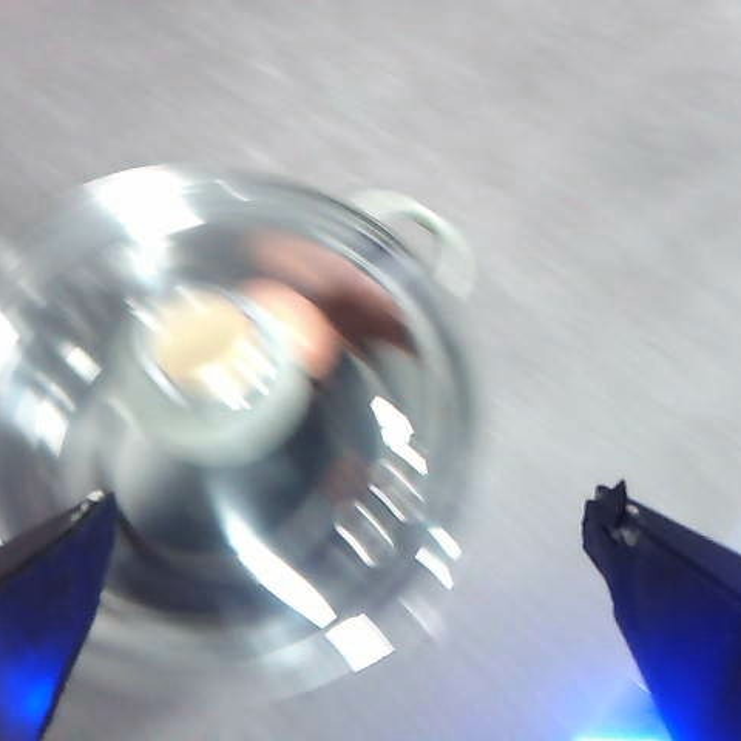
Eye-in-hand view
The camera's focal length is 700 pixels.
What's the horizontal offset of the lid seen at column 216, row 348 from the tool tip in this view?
left: 5.2 centimeters
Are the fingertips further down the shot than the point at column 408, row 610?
no
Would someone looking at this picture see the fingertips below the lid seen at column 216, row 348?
yes
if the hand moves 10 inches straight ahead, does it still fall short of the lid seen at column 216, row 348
no
